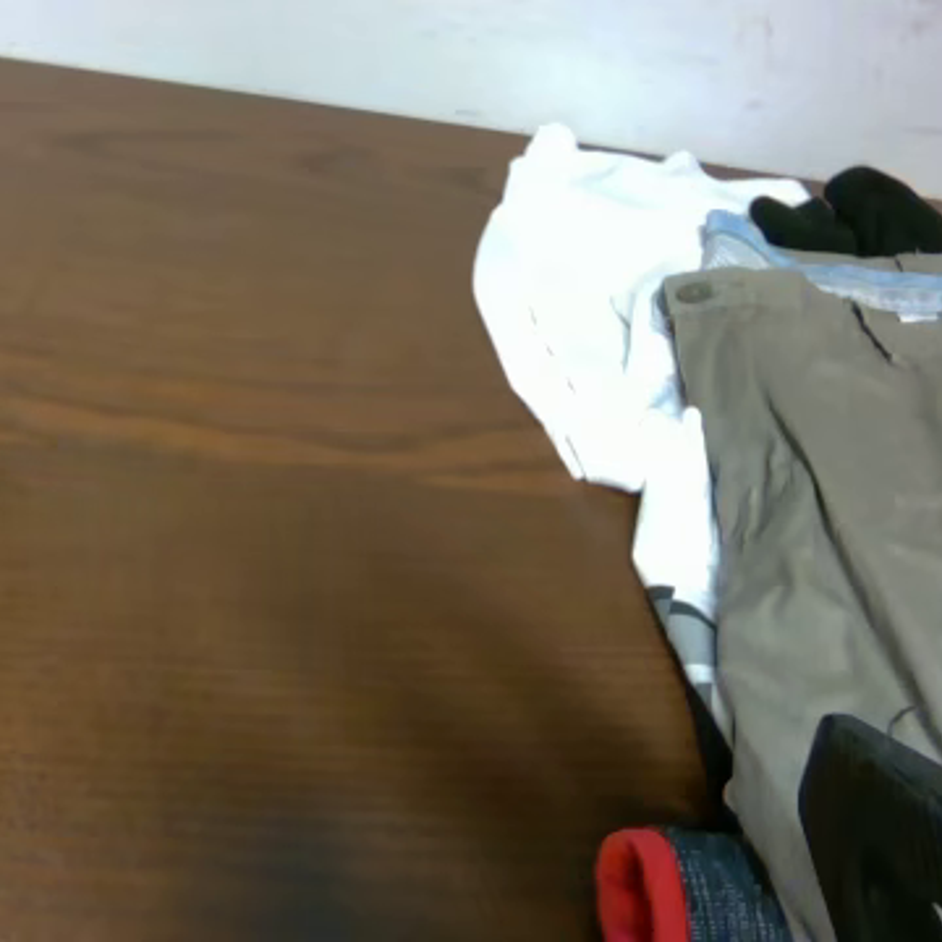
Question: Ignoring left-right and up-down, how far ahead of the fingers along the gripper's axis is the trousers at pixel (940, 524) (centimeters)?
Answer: 17.2

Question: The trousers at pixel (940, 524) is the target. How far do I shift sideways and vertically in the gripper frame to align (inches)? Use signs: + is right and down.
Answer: (7.1, 2.4)

